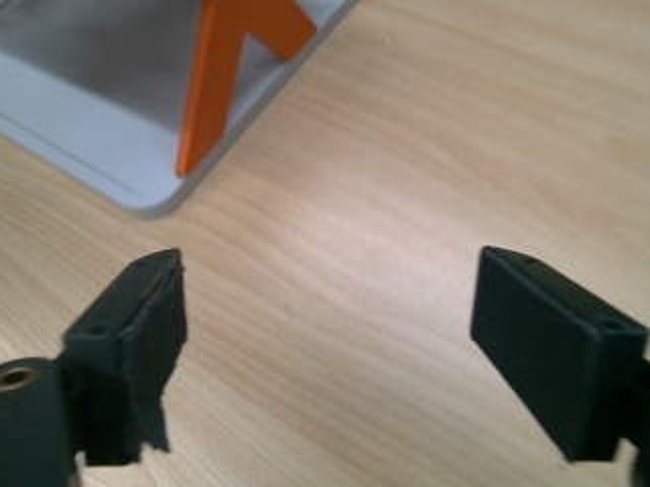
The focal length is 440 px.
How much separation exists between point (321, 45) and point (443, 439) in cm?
26.0

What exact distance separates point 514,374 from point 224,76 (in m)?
0.203

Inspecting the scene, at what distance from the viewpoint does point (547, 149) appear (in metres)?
0.272

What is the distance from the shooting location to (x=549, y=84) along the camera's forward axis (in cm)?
29.6

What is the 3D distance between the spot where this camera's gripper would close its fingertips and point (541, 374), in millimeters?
51

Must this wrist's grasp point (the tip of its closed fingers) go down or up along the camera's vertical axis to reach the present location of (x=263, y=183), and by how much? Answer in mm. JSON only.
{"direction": "up", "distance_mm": 44}

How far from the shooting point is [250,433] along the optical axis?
197 mm

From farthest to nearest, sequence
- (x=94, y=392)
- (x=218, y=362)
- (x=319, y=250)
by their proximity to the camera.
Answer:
(x=319, y=250) → (x=218, y=362) → (x=94, y=392)

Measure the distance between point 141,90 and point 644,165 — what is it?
309 mm

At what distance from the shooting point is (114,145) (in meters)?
0.259

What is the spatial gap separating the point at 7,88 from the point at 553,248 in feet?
1.173

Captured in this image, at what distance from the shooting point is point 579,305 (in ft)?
0.252

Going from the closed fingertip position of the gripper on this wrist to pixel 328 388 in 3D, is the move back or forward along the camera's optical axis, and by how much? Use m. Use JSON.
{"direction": "forward", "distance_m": 0.094}

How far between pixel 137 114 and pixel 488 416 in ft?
0.849

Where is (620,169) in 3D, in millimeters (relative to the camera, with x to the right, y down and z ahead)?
(169, -43, 266)

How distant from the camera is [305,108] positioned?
11.26 inches

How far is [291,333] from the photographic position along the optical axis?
218 mm

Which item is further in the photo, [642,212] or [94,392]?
[642,212]

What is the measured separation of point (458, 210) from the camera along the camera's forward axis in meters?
0.252

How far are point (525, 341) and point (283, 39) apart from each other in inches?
9.53

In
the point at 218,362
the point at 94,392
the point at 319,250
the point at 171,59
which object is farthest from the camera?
the point at 171,59

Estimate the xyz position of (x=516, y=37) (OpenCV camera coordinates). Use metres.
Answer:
(0.132, -0.143, 0.316)

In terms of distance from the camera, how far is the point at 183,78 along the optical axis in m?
0.285

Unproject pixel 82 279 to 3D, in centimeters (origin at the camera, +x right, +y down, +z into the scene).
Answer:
(-13.2, 1.9, 22.9)

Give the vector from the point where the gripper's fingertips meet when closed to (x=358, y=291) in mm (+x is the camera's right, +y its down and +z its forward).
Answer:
(17, 16, 117)

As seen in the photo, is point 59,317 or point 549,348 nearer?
point 549,348

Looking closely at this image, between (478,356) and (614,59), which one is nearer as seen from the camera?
(478,356)
